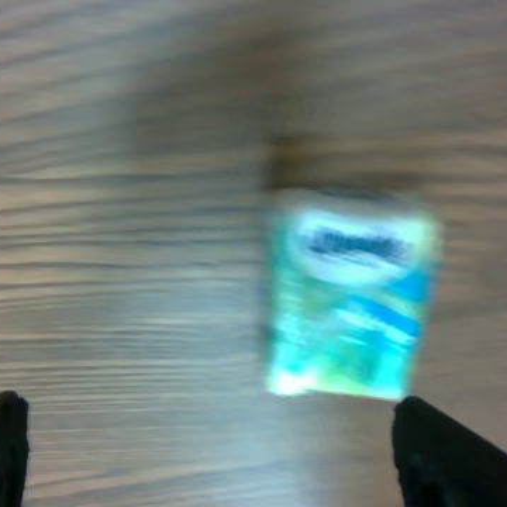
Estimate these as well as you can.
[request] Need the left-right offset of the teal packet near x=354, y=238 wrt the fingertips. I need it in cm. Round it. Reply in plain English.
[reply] Something like 4 cm to the right.
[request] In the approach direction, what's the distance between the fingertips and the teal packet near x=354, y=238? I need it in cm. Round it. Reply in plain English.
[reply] Close to 5 cm.
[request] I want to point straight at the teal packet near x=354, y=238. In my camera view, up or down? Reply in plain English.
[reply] Go up to aim at the teal packet near x=354, y=238.
